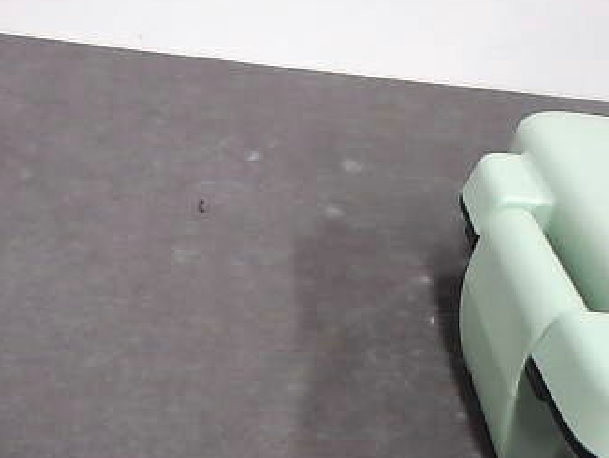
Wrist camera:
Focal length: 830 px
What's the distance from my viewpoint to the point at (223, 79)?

65.4 cm.

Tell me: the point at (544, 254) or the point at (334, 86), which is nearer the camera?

The point at (544, 254).

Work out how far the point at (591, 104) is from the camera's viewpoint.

72.3 cm.

